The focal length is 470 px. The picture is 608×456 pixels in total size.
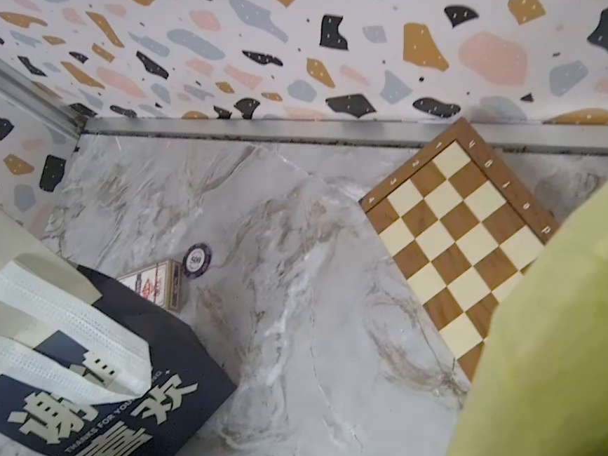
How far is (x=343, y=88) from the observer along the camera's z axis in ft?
1.692

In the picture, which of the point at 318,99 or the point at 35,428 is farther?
the point at 318,99

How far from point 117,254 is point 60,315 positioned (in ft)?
1.040

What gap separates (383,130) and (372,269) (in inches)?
6.06

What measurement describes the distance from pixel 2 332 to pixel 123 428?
4.63 inches

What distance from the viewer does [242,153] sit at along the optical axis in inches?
23.68

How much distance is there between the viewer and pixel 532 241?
34.5cm

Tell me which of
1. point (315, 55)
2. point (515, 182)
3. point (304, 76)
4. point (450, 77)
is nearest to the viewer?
point (515, 182)

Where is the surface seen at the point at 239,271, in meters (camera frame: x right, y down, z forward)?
(-0.067, 0.047, 0.530)

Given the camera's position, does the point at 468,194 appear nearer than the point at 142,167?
Yes

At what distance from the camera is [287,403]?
436mm

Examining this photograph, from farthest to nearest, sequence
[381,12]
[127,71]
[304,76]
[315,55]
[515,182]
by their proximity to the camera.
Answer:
[127,71], [304,76], [315,55], [381,12], [515,182]

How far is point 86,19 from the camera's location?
58.6 cm

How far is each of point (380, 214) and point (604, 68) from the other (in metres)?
0.210

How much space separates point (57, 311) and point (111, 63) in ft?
1.313

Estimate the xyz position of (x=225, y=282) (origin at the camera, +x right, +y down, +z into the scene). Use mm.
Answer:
(-83, 58, 535)

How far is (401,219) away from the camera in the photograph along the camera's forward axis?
0.413m

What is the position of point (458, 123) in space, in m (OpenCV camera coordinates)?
(0.141, -0.087, 0.420)

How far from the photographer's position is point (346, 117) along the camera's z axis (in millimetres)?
558

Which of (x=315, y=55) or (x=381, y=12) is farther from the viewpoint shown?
(x=315, y=55)

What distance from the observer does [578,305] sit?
0.077m

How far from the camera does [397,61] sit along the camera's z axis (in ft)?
1.459

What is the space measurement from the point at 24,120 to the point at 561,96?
30.48 inches
